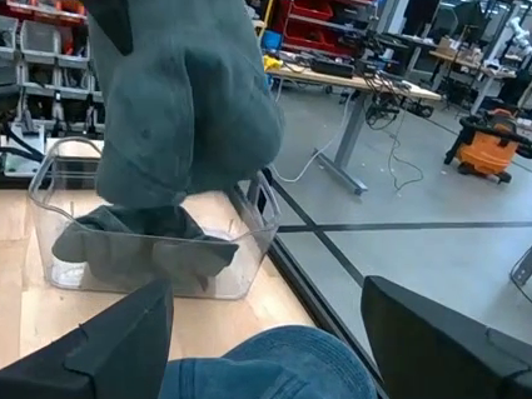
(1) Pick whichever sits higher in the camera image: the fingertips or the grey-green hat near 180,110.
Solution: the grey-green hat near 180,110
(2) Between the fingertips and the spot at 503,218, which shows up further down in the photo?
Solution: the fingertips
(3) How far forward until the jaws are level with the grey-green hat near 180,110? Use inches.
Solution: 9.6
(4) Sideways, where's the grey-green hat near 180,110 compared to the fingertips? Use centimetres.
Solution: 4.8 to the left
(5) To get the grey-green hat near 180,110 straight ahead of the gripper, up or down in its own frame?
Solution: up
